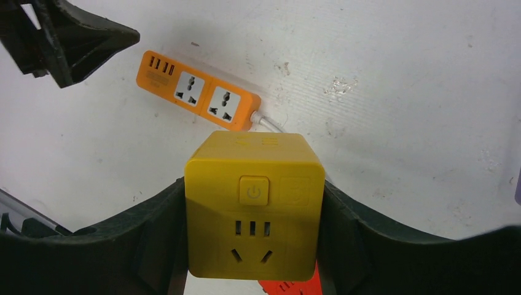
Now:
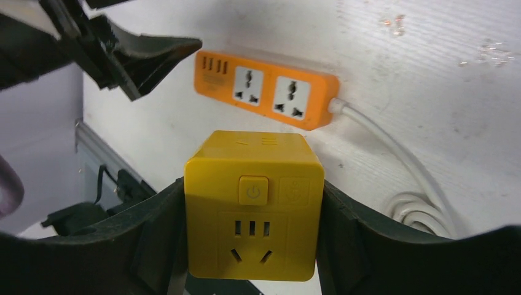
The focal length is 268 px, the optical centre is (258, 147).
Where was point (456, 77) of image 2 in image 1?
[323, 100]
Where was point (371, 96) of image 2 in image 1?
[274, 116]
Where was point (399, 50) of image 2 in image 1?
[288, 84]
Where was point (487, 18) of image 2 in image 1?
[333, 65]
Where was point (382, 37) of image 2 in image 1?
[277, 76]
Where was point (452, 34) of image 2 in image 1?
[317, 74]
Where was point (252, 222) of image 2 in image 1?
moved
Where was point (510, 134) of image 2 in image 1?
[357, 132]
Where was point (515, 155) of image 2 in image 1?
[362, 145]
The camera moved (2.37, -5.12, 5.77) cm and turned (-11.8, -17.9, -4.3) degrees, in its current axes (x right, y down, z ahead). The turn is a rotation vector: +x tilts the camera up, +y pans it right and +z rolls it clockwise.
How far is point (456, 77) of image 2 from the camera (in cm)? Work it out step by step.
In image 1: (323, 100)
Lens distortion: small
Corrected for the turn = (323, 100) rotated by (11.8, 17.9, 4.3) degrees = (437, 38)
Disparity in y = 38 − 77 = -39 px
Pixels from centre = 38 − 147 = -109 px
Depth = (focal length × move down − pixels from centre × move ahead) ÷ disparity = (268 × (-5.12) − (-109) × 5.77) ÷ (-39) = (-1372.16 − (-628.93)) ÷ (-39) = -743.23 ÷ (-39) = 19.1 cm
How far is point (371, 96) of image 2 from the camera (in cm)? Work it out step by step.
In image 1: (274, 116)
Lens distortion: small
Corrected for the turn = (274, 116) rotated by (11.8, 17.9, 4.3) degrees = (371, 58)
Disparity in y = 58 − 96 = -38 px
Pixels from centre = 58 − 147 = -89 px
Depth = (focal length × move down − pixels from centre × move ahead) ÷ disparity = (268 × (-5.12) − (-89) × 5.77) ÷ (-38) = (-1372.16 − (-513.53)) ÷ (-38) = -858.63 ÷ (-38) = 22.6 cm
